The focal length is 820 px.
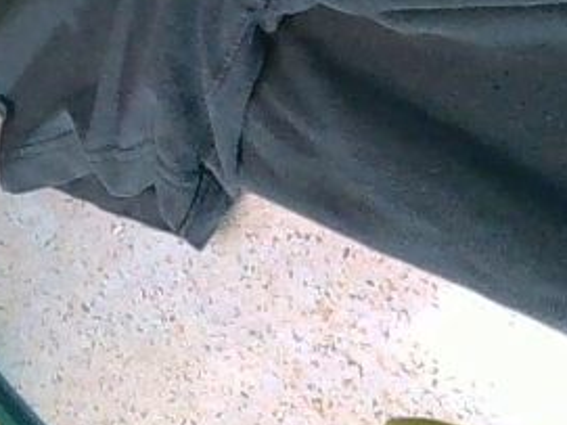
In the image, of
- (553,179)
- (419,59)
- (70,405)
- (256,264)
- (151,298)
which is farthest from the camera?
(70,405)

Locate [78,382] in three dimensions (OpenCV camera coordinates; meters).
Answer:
(-0.104, 0.086, 0.413)

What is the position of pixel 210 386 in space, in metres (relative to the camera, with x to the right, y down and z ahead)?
(-0.031, 0.071, 0.340)

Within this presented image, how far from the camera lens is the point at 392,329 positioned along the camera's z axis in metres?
0.271

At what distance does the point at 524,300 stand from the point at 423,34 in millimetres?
79

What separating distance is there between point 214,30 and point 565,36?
0.116m

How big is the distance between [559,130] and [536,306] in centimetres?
4.6

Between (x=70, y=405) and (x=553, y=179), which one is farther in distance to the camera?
(x=70, y=405)

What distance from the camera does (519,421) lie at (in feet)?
0.805

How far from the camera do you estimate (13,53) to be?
366mm

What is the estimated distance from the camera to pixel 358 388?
0.933ft

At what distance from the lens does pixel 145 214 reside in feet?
1.138

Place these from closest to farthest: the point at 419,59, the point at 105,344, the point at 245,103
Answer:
the point at 419,59 < the point at 245,103 < the point at 105,344

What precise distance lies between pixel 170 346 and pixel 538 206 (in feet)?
0.607

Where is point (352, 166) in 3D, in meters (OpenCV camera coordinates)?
(0.020, -0.014, 0.254)

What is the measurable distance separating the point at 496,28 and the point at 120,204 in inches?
7.65

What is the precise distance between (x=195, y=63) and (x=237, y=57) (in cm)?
2.2

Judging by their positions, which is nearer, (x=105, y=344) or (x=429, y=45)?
(x=429, y=45)

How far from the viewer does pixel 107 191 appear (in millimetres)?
362

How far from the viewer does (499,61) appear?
0.742ft

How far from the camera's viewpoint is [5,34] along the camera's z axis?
362 mm

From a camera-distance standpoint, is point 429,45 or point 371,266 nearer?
point 429,45

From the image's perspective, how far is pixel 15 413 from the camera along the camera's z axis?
18.70 inches
